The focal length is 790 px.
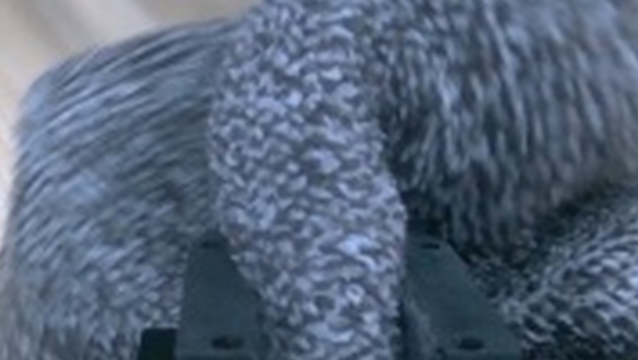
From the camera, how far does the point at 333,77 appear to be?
0.087 meters

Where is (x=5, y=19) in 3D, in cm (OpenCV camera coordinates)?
(-6.8, -3.5, 16.7)

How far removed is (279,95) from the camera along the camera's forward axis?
88 mm

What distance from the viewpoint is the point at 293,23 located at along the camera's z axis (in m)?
0.090

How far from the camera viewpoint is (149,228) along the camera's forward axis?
99 mm

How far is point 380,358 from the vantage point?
0.260 ft

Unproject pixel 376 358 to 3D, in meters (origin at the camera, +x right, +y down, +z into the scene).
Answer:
(0.006, 0.018, 0.079)

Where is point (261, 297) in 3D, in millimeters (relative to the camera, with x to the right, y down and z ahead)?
(-6, 12, 82)

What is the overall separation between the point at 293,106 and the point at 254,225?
0.014m

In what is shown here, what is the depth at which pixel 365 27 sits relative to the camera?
3.52 inches

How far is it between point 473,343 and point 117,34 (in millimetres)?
115

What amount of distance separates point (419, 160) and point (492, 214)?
1.2cm

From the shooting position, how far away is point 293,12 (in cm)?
9.1

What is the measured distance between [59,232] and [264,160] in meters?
0.033

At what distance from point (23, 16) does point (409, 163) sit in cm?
11.0

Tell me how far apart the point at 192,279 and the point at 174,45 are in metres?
0.054

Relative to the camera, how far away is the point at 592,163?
0.322ft

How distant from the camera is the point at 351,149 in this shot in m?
0.085
